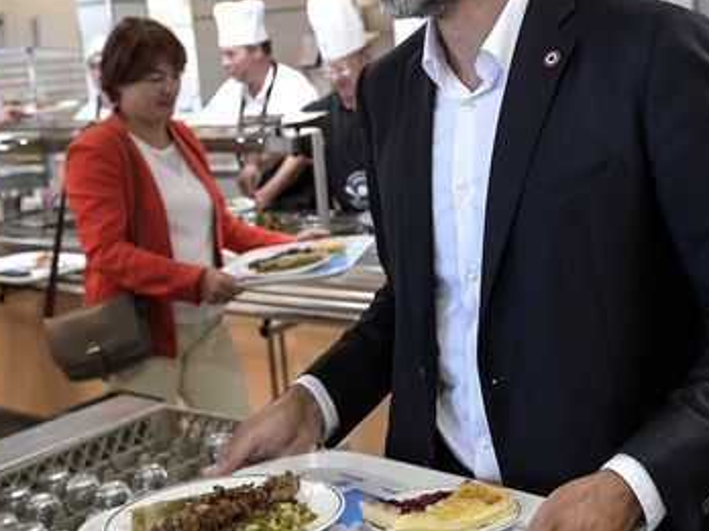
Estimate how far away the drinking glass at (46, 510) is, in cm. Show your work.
Opposite edges: (25, 510), (63, 511)
True size ≈ 5.6 cm
Size in pixels = √((63 - 25)² + (511 - 510)²) = 38 px
Focal length ≈ 1050 px
Distance = focal length × true size / size in pixels = 1050 × 5.6 / 38 = 154.7 cm
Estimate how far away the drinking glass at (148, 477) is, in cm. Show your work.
Opposite edges: (131, 478), (169, 478)
True size ≈ 5.9 cm
Size in pixels = 169 - 131 = 38 px
Distance = focal length × true size / size in pixels = 1050 × 5.9 / 38 = 163.0 cm
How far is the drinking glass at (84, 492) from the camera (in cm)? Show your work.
Opposite edges: (81, 473), (81, 510)
True size ≈ 5.7 cm
Size in pixels = 510 - 473 = 37 px
Distance = focal length × true size / size in pixels = 1050 × 5.7 / 37 = 161.8 cm
